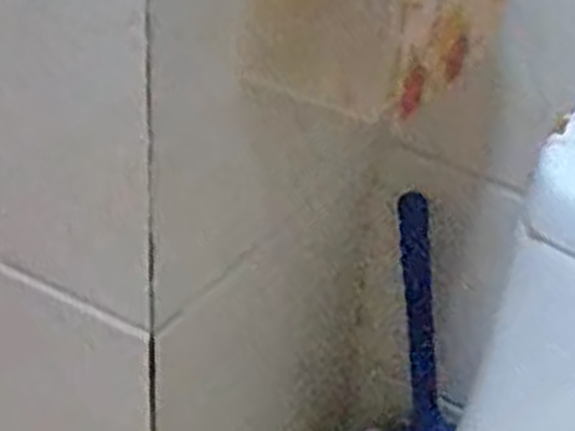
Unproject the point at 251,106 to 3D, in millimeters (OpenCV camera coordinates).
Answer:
(-27, -83, 753)

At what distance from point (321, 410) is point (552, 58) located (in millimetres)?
471

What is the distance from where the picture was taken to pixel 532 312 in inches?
31.86

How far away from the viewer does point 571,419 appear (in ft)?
2.745

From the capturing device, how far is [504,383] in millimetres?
847

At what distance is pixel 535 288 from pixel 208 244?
0.270 meters

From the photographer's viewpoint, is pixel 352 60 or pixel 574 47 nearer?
pixel 352 60

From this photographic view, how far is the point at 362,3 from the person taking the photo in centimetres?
66.4

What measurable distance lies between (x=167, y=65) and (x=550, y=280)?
347mm

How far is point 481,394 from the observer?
0.860 m

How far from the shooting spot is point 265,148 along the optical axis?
785 mm

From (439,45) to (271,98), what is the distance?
0.138m

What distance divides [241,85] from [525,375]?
34.7cm

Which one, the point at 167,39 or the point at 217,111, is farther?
the point at 217,111

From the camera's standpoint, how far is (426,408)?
3.712 ft

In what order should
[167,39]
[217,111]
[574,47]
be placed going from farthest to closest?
[574,47] > [217,111] > [167,39]

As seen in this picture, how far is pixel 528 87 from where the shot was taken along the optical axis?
36.23 inches

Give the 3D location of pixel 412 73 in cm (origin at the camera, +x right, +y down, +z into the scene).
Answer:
(8.7, -9.8, 68.1)

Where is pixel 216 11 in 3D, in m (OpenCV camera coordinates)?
(-0.047, -0.137, 0.671)

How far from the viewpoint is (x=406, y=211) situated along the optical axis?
3.381 ft

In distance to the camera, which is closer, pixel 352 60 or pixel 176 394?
pixel 352 60

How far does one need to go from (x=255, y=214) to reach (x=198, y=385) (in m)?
0.226

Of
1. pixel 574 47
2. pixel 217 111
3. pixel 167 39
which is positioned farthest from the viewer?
pixel 574 47
